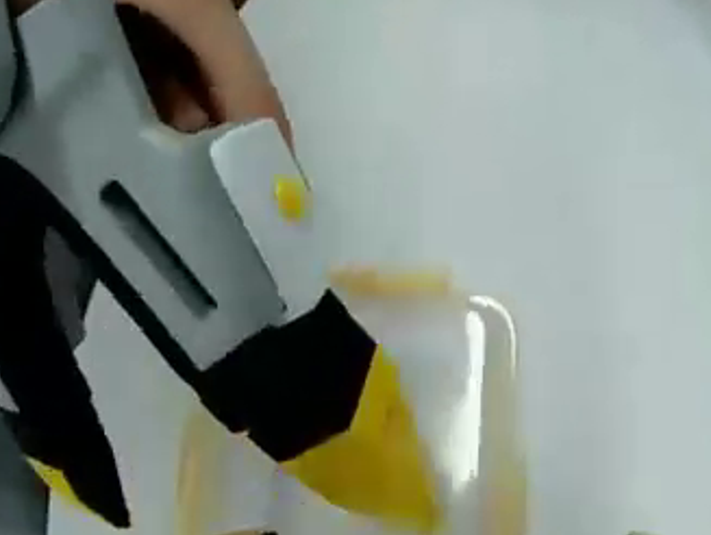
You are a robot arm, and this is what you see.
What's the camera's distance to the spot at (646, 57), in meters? I'd say 0.289 m.
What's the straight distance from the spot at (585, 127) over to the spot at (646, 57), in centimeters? I get 11.7 cm.
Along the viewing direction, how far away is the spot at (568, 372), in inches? Roughly 7.6 in.
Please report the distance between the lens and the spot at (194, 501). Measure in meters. Its depth is about 0.211 m.
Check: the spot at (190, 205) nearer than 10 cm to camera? Yes.
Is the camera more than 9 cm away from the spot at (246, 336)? No.
